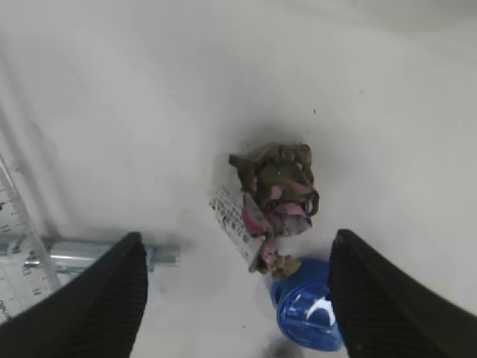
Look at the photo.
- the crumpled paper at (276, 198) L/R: Right
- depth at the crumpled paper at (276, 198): 14.2 centimeters
